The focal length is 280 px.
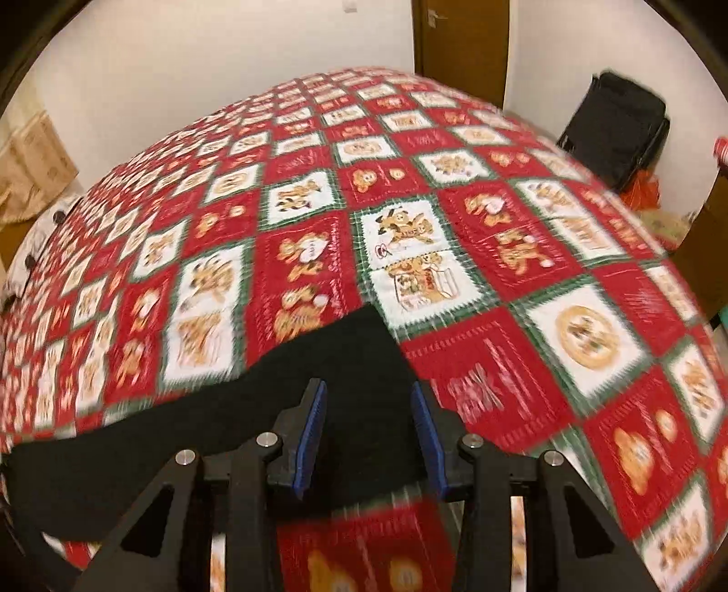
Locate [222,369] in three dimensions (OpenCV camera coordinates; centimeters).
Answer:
(-11.3, 4.4, 19.5)

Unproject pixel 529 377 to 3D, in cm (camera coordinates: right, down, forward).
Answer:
(10.6, 4.2, 15.7)

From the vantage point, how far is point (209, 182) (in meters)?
0.364

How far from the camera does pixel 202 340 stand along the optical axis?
211 millimetres

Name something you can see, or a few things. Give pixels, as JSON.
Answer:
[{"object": "brown door", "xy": [460, 41]}, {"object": "black bag", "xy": [614, 127]}]

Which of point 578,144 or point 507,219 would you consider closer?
point 507,219

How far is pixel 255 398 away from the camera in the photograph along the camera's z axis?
177 mm

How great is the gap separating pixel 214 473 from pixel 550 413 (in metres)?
0.177

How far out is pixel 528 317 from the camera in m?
0.183

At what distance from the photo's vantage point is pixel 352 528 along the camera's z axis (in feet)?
0.403

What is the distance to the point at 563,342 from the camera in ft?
0.536

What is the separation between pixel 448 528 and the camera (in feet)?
0.375

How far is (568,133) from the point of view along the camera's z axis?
1.142 metres

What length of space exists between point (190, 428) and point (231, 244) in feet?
0.621

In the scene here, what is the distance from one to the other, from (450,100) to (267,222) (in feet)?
1.684

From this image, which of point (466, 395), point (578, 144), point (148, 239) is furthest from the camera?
point (578, 144)

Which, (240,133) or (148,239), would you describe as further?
(240,133)

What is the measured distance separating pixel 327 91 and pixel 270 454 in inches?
33.38
